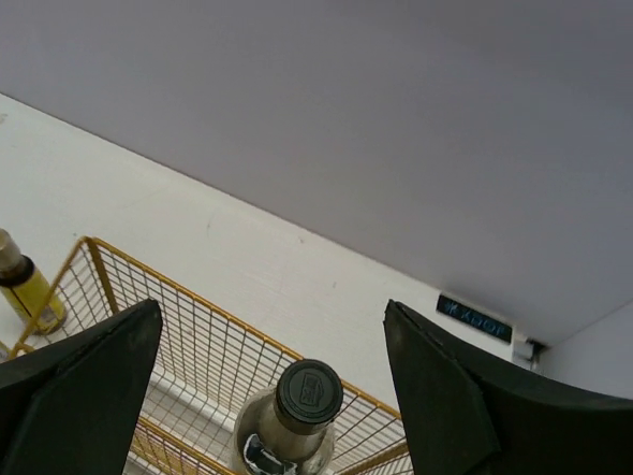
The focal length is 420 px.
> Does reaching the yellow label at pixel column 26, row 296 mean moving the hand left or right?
Left
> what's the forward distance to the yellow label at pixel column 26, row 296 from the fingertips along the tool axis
150 millimetres
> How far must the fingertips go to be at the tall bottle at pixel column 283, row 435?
104 millimetres
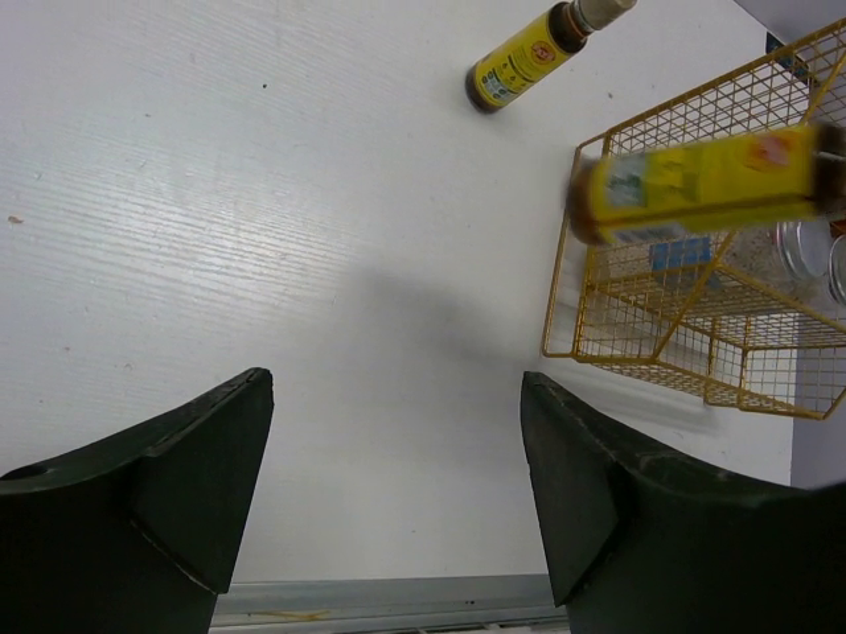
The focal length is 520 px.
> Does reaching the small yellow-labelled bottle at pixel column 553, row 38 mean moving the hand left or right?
Right
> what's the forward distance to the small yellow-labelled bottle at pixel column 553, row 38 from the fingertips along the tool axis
306 millimetres
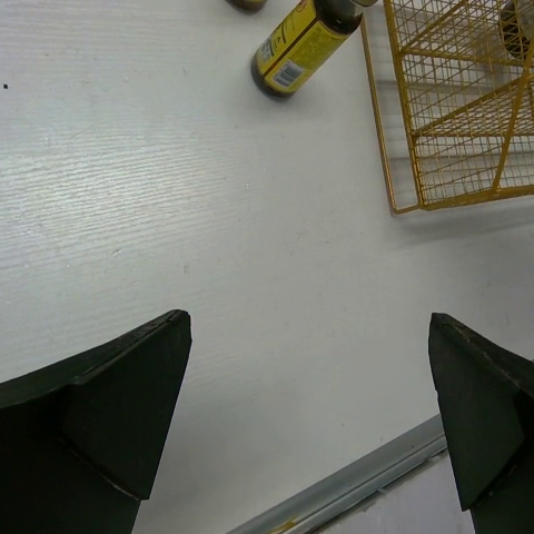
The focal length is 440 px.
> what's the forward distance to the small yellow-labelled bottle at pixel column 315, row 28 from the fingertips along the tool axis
218 millimetres
